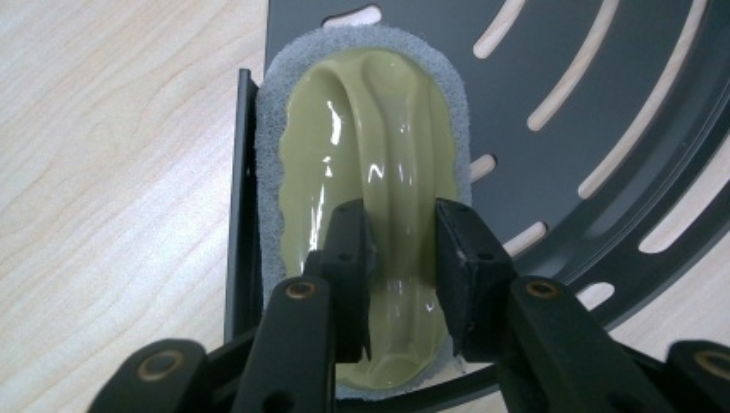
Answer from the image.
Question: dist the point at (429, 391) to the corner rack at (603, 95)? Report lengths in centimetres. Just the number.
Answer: 15.0

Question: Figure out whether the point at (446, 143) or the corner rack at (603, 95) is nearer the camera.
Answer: point at (446, 143)

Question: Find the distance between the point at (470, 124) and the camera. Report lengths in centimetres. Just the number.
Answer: 16.5

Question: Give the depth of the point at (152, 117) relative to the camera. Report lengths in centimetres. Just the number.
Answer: 15.3

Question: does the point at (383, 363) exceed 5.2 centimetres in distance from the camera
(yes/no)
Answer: yes

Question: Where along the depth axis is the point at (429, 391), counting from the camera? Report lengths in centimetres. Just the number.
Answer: 14.3

